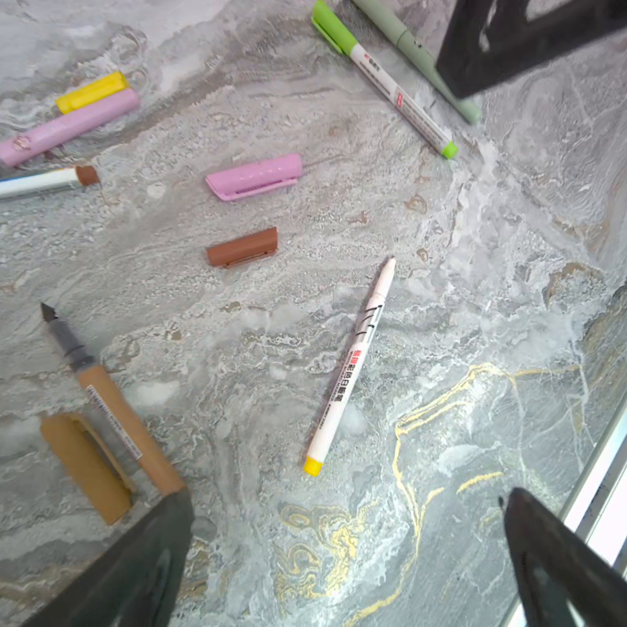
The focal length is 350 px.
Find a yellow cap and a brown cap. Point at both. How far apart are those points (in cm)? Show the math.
Yellow cap: pixel (92, 92), depth ≈ 21.0 cm
Brown cap: pixel (243, 247), depth ≈ 20.7 cm
Difference across the image ≈ 12.6 cm
Depth difference = 21.0 - 20.7 = 0.3 cm
Distance = √(difference across the image² + depth difference²) = √(12.6² + 0.3²) = 12.6 cm
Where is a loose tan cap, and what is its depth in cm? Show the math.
Location: (86, 466)
Edge pixels: (55, 414), (124, 514)
Apparent size = √((124 - 55)² + (514 - 414)²) = 121 px
Real size ≈ 5.7 cm
Depth = focal length × real size / apparent size = 350 × 5.7 / 121 = 16.5 cm
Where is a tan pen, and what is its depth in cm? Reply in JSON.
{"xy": [117, 413], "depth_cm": 17.9}
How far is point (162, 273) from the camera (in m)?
0.21
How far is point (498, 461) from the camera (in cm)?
21.7
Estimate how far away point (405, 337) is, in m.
0.22
